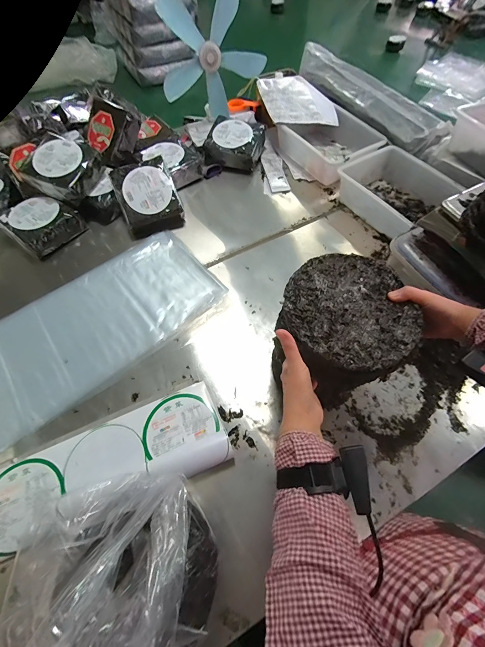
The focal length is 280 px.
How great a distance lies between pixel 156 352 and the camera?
741 millimetres

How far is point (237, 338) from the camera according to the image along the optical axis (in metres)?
0.767

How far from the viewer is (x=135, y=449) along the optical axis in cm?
60.5

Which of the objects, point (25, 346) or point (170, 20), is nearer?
point (25, 346)

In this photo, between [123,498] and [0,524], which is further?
[0,524]

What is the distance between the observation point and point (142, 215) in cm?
90.2

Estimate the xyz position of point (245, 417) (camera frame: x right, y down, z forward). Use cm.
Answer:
(0.6, 22.2, 66.7)

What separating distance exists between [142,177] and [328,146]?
0.747 meters

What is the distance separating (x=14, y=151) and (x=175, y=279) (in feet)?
2.457

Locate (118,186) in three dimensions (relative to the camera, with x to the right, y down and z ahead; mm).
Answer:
(-405, -446, 922)

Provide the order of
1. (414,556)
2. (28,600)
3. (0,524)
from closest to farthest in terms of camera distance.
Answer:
1. (28,600)
2. (414,556)
3. (0,524)

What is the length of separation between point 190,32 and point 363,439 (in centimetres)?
135.7

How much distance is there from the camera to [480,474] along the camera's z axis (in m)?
1.273

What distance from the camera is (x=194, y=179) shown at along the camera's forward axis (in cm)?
108.3

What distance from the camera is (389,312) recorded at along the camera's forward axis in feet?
1.422

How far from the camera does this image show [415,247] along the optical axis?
27.67 inches

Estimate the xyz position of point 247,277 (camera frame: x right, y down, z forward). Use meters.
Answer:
(0.016, -0.140, 0.856)

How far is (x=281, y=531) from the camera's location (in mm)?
298

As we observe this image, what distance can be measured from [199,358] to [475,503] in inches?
52.49

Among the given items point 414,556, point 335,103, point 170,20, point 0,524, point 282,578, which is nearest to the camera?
point 282,578

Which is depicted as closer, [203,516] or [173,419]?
[203,516]

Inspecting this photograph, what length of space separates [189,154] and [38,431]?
980 millimetres

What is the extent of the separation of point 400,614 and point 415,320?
0.350m
